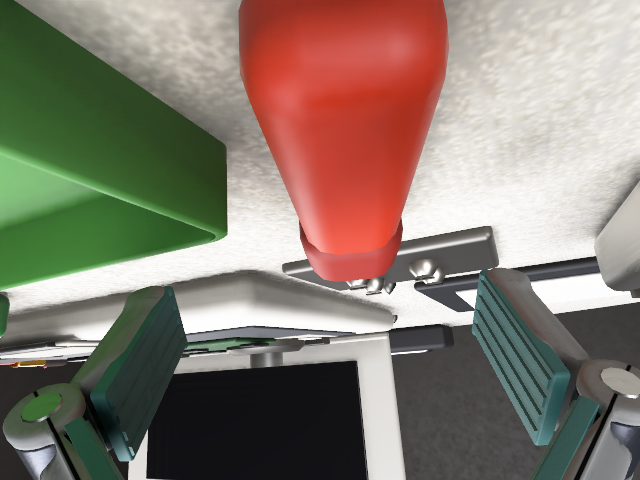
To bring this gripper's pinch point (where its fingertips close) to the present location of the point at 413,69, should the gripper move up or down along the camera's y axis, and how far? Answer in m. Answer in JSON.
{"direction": "up", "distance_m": 0.043}

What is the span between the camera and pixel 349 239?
11.1cm

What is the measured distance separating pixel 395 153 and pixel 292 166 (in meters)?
0.017

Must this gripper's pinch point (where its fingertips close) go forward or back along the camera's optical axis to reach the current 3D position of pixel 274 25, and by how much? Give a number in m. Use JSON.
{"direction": "back", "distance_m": 0.085}

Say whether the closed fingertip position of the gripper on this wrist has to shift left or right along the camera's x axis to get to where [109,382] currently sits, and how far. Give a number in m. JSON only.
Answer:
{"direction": "left", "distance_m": 0.051}

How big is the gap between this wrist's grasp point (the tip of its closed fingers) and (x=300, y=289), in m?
0.180

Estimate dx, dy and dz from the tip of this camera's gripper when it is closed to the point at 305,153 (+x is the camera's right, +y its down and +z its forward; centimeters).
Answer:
(-0.4, -3.6, -7.0)

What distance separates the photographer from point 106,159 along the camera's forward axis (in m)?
0.073

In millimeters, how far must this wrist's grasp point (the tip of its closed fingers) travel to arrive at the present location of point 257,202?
46

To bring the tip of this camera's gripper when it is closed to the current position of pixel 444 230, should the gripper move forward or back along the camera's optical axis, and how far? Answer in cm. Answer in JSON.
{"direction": "forward", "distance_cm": 6.9}

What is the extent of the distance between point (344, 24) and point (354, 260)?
8.8cm

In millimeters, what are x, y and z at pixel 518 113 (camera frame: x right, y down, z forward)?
(51, -33, 105)

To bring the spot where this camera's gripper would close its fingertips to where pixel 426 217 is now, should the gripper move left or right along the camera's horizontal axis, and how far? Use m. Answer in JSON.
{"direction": "right", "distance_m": 0.045}

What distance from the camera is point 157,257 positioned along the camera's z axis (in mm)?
211

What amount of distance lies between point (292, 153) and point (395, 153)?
0.017m

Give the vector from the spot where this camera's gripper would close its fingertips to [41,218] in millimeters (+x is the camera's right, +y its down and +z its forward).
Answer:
(-98, -29, 5)

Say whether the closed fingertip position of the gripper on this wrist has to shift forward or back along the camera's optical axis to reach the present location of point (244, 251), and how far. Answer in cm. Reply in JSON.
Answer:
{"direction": "forward", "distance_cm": 7.8}

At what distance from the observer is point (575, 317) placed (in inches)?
96.41

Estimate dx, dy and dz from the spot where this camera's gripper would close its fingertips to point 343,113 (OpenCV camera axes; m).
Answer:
(0.001, -0.039, -0.080)

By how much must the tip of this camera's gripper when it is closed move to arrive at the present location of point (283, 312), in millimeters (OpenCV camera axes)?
(-28, 28, 149)
